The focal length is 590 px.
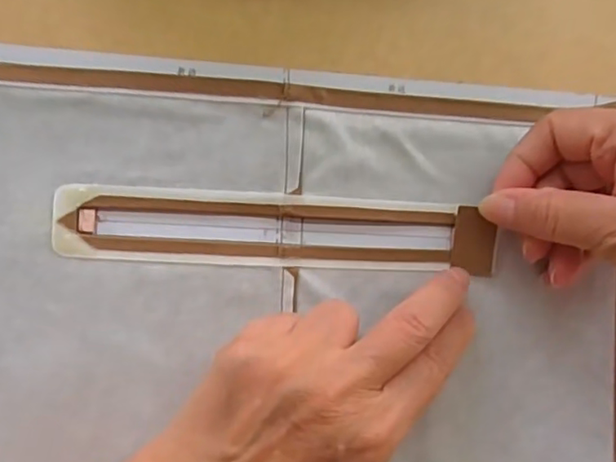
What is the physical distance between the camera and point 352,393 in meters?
0.22

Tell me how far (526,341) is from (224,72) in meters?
0.19

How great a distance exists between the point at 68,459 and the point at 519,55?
0.29 m

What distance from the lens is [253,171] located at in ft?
0.90

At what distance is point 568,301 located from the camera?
29.4 centimetres

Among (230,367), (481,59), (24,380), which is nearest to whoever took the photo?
(230,367)

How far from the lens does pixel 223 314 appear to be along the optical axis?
27.1 cm

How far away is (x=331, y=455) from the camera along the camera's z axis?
22.1 centimetres

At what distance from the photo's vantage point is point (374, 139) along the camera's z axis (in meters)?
0.28

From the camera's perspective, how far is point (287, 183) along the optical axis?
27.6cm

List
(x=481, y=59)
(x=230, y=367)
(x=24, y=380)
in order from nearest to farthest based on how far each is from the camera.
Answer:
(x=230, y=367) < (x=24, y=380) < (x=481, y=59)

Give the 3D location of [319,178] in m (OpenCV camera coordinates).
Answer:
(0.005, -0.024, 0.278)

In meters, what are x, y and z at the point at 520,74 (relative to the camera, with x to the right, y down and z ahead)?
(0.104, -0.076, 0.299)

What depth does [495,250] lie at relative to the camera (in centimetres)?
28.9

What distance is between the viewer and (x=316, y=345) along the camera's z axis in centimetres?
23.6

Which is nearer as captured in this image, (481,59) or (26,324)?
(26,324)

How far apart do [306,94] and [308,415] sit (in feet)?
0.47

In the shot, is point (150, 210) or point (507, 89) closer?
point (150, 210)

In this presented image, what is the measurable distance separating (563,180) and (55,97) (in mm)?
234

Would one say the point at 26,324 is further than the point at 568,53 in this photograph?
No

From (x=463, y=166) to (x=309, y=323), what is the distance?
0.364 ft

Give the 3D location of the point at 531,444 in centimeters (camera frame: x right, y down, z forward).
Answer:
(11.0, 10.6, 29.1)

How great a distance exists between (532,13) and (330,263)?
16.0 cm
